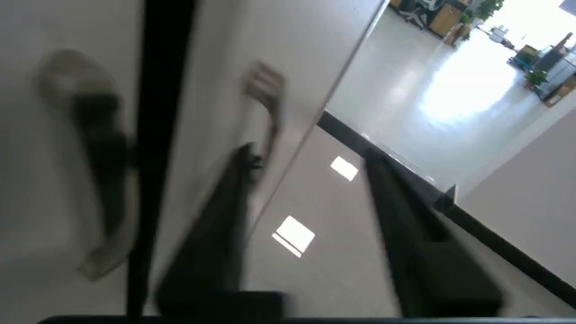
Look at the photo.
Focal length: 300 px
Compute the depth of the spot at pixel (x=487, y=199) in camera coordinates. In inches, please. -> About 47 in
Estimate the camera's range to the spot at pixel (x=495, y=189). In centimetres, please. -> About 116 cm
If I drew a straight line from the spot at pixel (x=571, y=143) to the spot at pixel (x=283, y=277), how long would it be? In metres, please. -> About 1.05 m
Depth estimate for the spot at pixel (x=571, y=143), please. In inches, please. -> About 39 in
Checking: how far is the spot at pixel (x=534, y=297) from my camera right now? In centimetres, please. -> About 115 cm
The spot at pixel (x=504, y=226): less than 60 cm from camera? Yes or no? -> No
